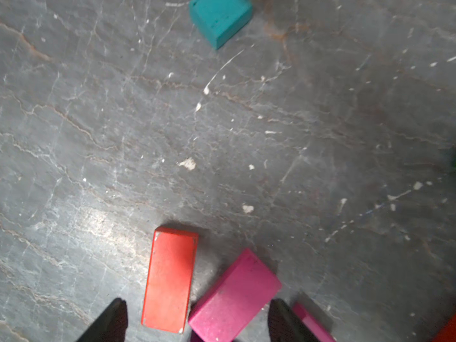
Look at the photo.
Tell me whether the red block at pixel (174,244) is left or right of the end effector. left
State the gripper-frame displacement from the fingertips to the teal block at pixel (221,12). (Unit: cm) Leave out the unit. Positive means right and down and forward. (1.2, -11.8, 10.4)
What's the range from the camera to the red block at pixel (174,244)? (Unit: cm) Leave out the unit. 14.0
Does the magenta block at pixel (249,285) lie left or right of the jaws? right
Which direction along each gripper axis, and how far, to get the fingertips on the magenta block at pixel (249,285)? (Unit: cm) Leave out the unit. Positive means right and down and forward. (3.0, 2.7, 3.4)
